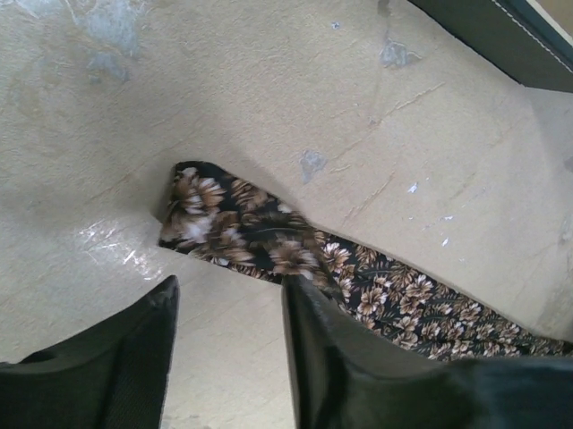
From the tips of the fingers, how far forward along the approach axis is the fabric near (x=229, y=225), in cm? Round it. approximately 3 centimetres
